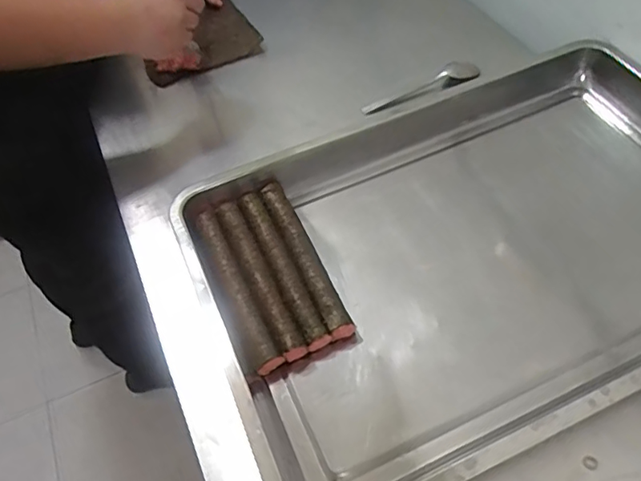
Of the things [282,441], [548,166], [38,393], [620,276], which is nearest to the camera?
[282,441]

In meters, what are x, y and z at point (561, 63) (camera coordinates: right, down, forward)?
(0.304, -0.223, 0.673)

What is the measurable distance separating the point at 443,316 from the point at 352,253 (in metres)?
0.121

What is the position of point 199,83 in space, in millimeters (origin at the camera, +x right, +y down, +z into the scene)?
(-174, -226, 770)

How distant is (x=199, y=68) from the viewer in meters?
0.778

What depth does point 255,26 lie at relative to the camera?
81.7cm

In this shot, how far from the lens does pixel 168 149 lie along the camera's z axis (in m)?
0.723

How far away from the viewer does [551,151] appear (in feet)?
2.053

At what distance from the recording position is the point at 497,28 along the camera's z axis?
0.799 m

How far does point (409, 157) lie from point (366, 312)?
0.210 meters

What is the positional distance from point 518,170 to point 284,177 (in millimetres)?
272

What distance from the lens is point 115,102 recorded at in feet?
2.458

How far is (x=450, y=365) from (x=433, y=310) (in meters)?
0.060

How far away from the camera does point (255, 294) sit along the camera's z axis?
0.535 meters

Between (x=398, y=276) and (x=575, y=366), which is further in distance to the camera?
(x=398, y=276)

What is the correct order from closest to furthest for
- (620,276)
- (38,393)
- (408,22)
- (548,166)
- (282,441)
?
(282,441) < (620,276) < (548,166) < (408,22) < (38,393)

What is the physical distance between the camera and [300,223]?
1.943 ft

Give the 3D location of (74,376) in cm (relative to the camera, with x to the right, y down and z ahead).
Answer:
(-61.5, 34.0, 133.7)

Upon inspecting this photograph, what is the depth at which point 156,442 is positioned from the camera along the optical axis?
1378mm

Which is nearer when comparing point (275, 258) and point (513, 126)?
point (275, 258)

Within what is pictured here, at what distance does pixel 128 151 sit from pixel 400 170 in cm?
35.6

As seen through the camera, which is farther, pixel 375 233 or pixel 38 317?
pixel 38 317

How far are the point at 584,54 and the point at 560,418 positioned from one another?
47.0 cm
